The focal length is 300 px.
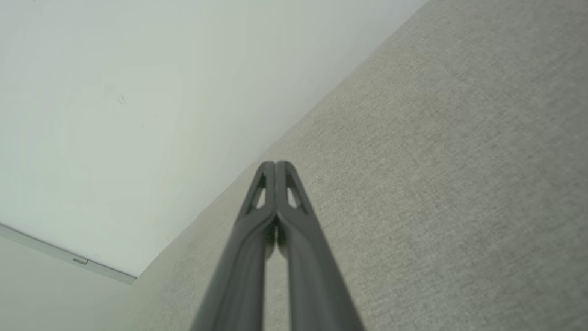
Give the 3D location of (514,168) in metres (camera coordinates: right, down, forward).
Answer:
(0.127, 0.002, 0.176)

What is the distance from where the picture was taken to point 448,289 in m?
0.168

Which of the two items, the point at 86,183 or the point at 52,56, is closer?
the point at 52,56

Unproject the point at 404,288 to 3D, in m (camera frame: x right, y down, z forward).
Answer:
(0.067, 0.075, 0.186)

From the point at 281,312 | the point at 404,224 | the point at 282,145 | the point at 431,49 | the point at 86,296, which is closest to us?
the point at 404,224

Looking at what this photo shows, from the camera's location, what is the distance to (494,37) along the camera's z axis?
0.242m

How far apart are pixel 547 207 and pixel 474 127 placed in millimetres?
73

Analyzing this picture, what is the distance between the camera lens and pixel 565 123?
0.554ft

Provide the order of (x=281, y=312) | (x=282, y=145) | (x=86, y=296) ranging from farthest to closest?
(x=86, y=296)
(x=282, y=145)
(x=281, y=312)

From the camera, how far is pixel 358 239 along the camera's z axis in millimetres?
229

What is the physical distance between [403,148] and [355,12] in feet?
1.316

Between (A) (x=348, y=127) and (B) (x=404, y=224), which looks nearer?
(B) (x=404, y=224)

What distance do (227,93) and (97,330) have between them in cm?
88.5

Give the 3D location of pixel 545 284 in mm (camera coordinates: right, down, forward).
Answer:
(116, 55, 141)

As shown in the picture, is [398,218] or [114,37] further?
[114,37]

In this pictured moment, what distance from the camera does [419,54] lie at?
12.16 inches

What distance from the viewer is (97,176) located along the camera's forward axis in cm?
73.9

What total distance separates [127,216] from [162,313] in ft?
1.660

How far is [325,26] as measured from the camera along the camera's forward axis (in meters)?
0.554

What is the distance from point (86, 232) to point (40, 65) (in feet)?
1.750

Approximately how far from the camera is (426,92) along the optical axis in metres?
0.266

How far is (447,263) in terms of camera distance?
0.576 ft

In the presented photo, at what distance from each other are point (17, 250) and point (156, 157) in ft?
2.033
